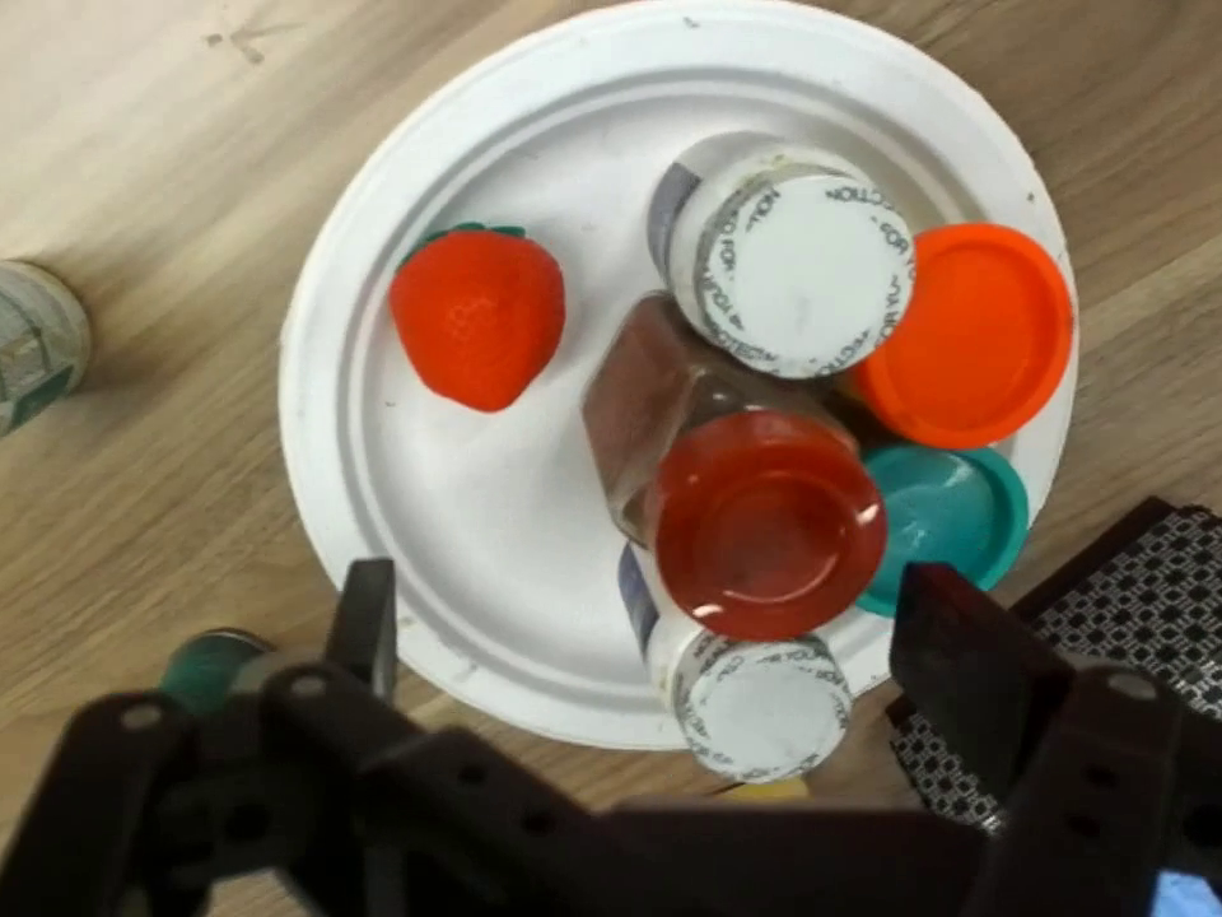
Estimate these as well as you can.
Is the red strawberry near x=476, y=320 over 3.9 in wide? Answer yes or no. No.
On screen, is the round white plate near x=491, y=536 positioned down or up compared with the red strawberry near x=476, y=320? down
